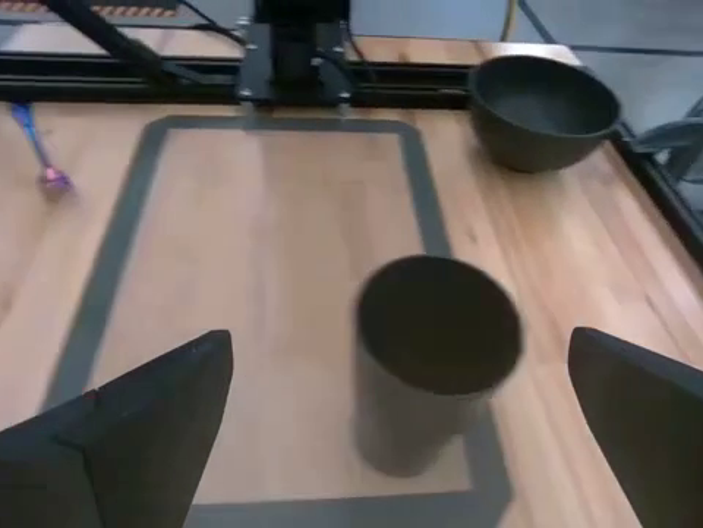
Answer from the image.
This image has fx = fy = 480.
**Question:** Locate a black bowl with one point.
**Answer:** [542, 106]

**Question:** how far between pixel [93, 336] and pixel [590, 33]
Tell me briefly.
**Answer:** Pixel [93, 336] and pixel [590, 33] sit about 322.1cm from each other.

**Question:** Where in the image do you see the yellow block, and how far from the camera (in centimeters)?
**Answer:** I'd need a view that shows the yellow block, and this one doesn't.

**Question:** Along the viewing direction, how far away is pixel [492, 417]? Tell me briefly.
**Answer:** From the viewpoint of this photo, pixel [492, 417] is 31.9cm away.

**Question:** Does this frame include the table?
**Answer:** Yes.

